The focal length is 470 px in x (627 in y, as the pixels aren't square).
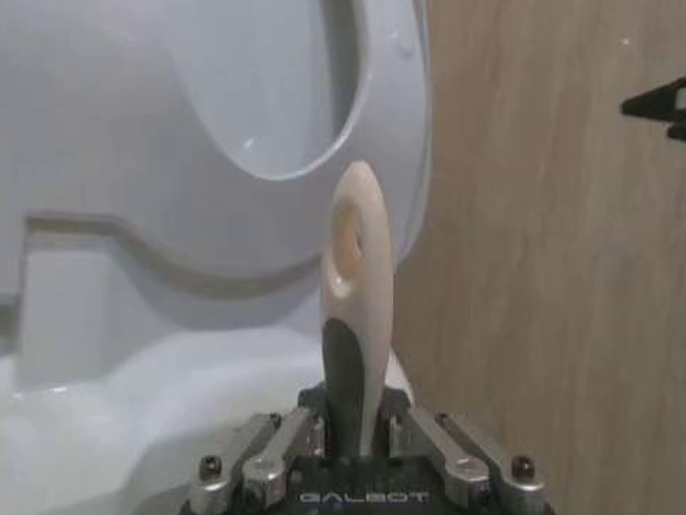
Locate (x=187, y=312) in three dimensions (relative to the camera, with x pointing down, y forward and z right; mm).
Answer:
(34, 387, -130)

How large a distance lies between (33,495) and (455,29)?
2.568ft

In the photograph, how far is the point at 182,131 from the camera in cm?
32.1

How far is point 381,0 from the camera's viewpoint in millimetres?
449

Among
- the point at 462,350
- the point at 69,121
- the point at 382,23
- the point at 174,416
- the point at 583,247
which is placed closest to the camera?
the point at 69,121

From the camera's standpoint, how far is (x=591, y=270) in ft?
2.144

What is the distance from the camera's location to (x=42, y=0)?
25.9 centimetres

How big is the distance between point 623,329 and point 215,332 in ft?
1.749

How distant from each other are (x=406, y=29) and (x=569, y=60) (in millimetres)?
345

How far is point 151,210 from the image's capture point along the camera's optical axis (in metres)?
0.327

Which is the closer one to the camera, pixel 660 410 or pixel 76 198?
pixel 76 198

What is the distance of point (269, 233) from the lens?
393 mm

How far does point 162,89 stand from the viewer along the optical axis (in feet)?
1.005

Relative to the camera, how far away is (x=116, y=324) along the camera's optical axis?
33.6 cm

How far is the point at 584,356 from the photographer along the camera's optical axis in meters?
0.659

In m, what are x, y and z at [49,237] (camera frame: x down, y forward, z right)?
(-0.010, 0.297, -0.190)

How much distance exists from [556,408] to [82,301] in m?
0.626

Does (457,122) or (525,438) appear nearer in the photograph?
(525,438)

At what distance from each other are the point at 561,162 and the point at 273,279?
18.90 inches

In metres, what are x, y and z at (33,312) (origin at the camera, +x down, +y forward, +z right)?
(0.027, 0.298, -0.201)

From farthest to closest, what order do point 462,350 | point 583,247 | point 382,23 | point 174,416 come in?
point 462,350
point 583,247
point 382,23
point 174,416

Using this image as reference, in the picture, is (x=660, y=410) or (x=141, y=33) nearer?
(x=141, y=33)

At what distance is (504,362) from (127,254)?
1.931ft
